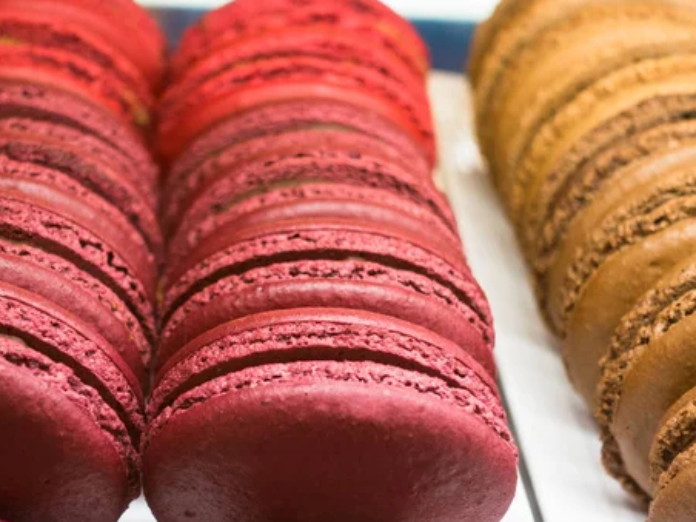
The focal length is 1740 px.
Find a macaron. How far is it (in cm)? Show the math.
Pixel: (319, 416)
Endpoints: (147, 435), (510, 438)
Size in the image = √((510 − 147)² + (438 − 435)²) = 363 px
Actual size ≈ 4.5 cm
Distance = focal length × actual size ÷ size in the image = 1740 × 4.5 ÷ 363 = 21.6 cm
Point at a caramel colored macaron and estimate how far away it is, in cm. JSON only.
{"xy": [582, 62], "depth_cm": 28.0}
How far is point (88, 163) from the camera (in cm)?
24.8
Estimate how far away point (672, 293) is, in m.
0.232
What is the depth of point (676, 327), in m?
0.227
